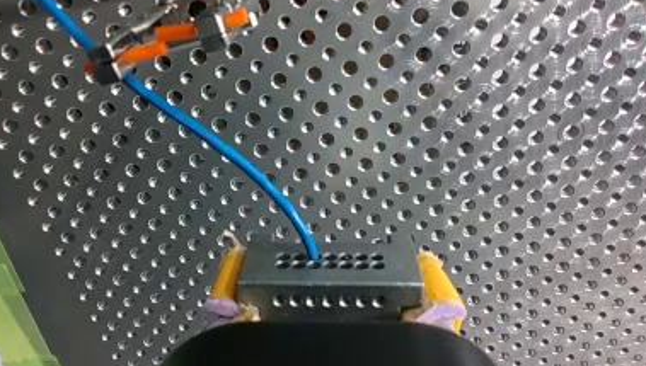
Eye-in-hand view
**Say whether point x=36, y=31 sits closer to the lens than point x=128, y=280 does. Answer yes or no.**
yes

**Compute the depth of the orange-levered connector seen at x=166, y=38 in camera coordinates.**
116 mm

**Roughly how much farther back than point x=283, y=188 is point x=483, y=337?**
59 mm

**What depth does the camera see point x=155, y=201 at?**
325 mm

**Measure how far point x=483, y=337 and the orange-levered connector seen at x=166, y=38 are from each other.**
338 mm

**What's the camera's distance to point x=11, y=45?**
278 mm

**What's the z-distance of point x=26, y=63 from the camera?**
283 mm

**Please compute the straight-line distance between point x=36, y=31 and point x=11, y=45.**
18 mm

